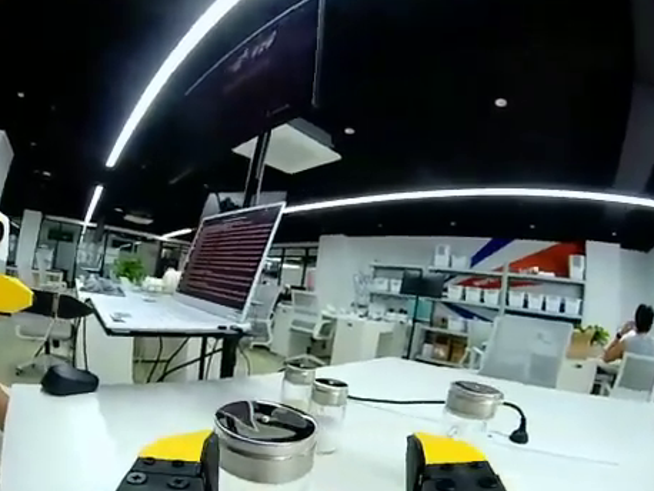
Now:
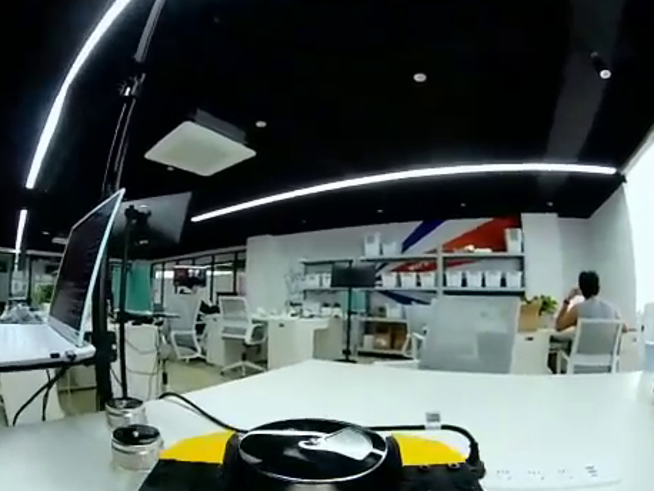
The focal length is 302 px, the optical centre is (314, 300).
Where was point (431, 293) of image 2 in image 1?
[494, 310]
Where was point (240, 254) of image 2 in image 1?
[311, 251]
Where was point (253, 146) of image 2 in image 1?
[339, 150]
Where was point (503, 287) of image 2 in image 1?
[561, 313]
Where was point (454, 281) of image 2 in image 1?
[516, 302]
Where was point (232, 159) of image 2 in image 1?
[317, 160]
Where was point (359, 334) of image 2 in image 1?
[419, 342]
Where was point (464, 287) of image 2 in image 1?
[525, 308]
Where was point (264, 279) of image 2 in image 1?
[334, 277]
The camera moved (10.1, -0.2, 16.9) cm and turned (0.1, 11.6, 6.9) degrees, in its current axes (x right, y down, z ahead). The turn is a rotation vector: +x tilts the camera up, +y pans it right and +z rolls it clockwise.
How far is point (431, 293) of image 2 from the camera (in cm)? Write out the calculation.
Match in image 1: (494, 310)
Lens distortion: too large to triangulate
Estimated depth ≈ 473.3 cm
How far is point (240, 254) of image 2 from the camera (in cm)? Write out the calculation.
Match in image 1: (311, 251)
Lens distortion: small
With the camera's turn undone = (311, 251) rotated by (-0.1, -11.6, -6.9) degrees = (243, 255)
Disparity in x = 243 − 240 = 3 px, too small to triangulate
Estimated depth ≈ 543.3 cm
